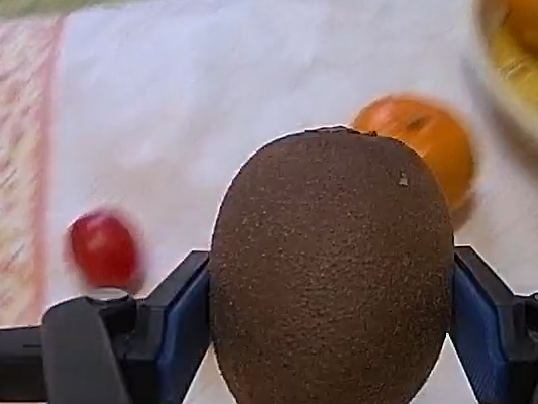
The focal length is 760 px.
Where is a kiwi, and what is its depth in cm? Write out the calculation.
Pixel: (331, 241)
Edges: (209, 282), (449, 294)
Size in pixels = √((449 − 209)² + (294 − 282)²) = 240 px
True size ≈ 4.3 cm
Depth = focal length × true size / size in pixels = 760 × 4.3 / 240 = 13.6 cm
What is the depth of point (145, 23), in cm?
40.9
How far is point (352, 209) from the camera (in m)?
0.13
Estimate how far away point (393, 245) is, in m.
0.13
